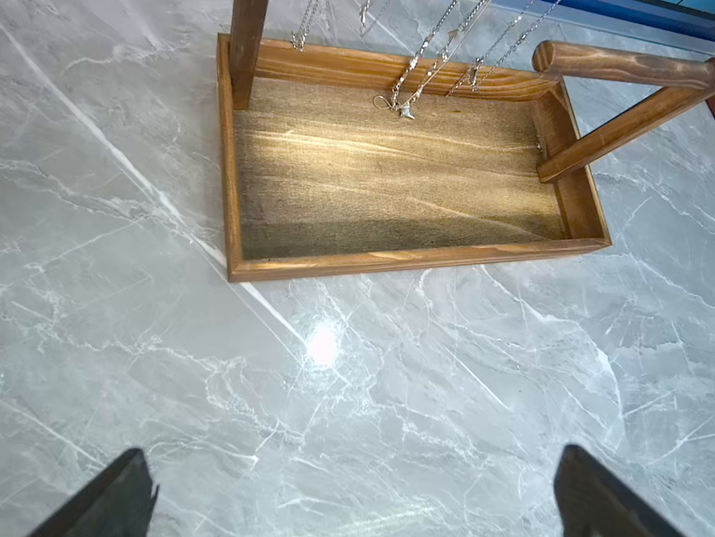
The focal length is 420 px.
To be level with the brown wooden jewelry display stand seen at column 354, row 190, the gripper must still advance 9.1 inches.
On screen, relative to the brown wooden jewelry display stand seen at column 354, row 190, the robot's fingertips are lower.
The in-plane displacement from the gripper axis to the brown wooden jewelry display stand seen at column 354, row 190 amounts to 0.1 inches to the left and 1.1 inches down.
